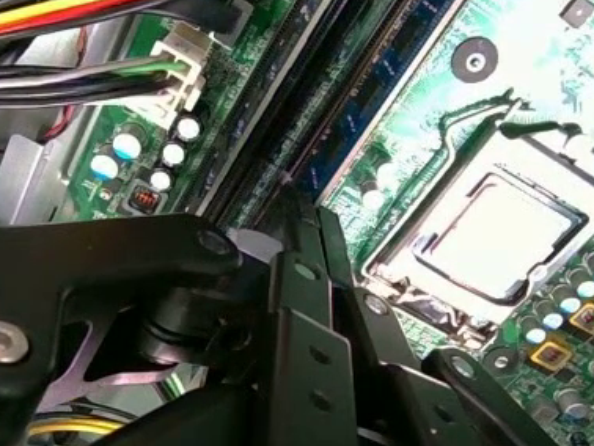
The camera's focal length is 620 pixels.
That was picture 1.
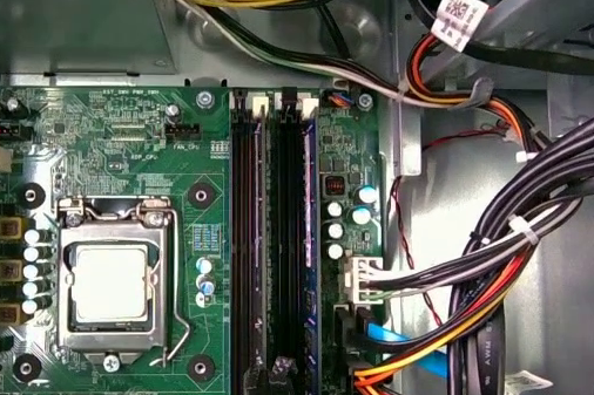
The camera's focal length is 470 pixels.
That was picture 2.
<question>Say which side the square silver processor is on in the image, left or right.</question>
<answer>left</answer>
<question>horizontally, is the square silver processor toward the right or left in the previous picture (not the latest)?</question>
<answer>right</answer>
